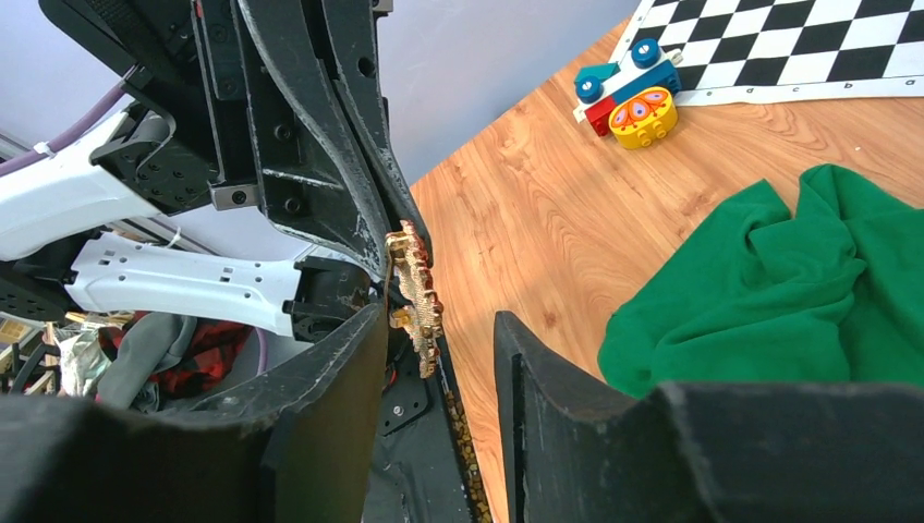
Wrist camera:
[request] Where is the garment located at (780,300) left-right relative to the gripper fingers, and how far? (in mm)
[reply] Right 204 mm
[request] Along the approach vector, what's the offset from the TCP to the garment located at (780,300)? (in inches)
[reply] 3.2 in
